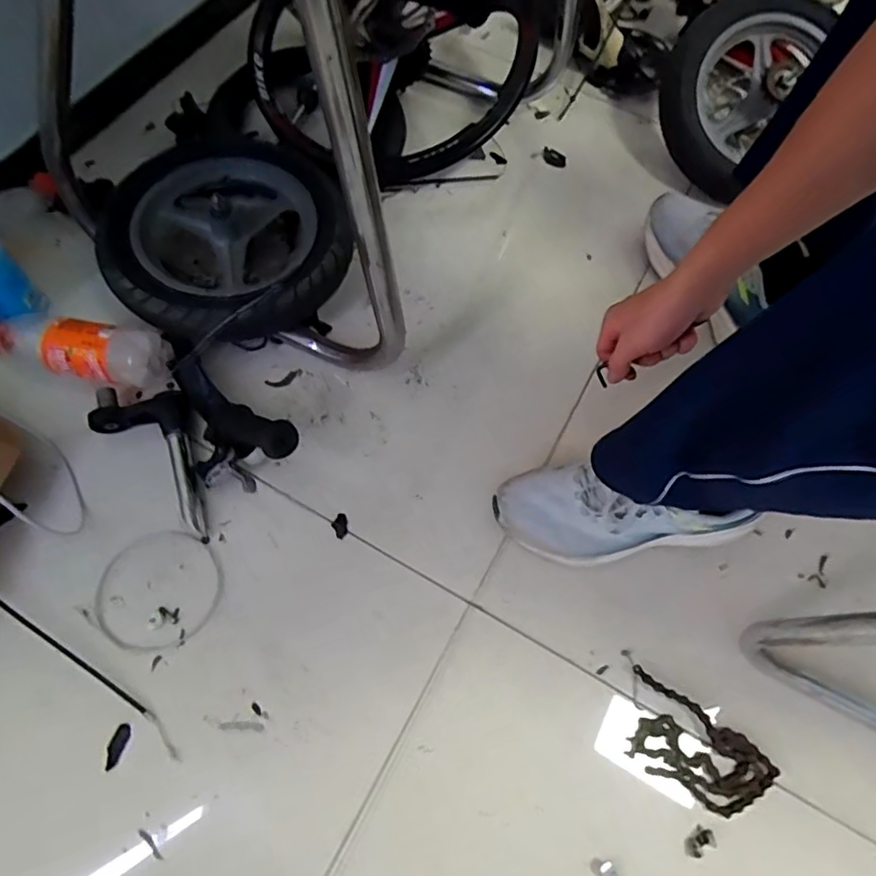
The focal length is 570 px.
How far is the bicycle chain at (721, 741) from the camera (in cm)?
55.0
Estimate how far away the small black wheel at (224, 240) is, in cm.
69.6
